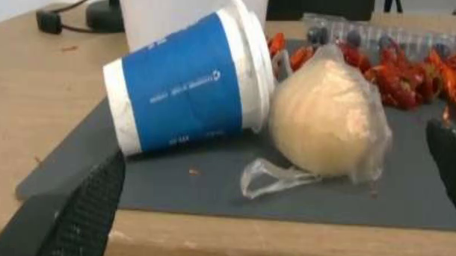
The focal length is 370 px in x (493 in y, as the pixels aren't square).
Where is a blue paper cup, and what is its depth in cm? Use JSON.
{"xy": [202, 83], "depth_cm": 27.6}
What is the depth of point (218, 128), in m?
0.293
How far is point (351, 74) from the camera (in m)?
0.276
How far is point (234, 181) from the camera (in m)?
0.265
